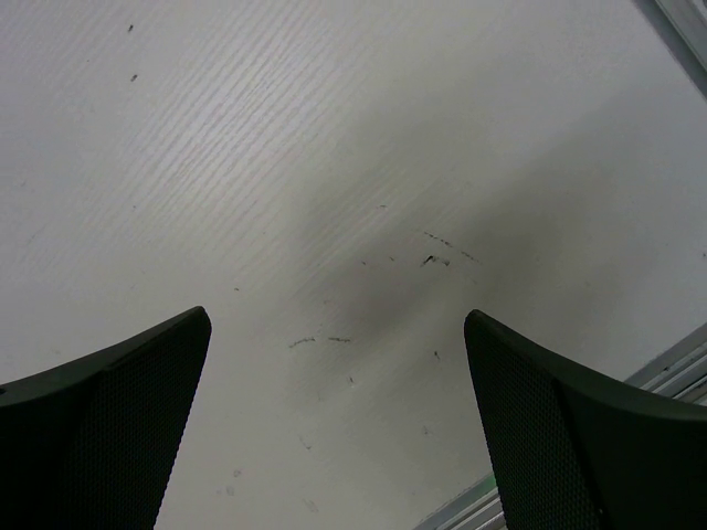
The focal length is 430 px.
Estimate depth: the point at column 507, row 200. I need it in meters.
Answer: 0.218 meters
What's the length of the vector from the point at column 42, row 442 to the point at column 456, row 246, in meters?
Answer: 0.191 meters
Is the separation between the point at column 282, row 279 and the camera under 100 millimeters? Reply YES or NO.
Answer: NO
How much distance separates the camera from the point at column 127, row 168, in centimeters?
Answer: 22.3 centimeters
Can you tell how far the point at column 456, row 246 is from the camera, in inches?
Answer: 8.9 inches
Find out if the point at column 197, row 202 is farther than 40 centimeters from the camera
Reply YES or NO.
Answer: NO
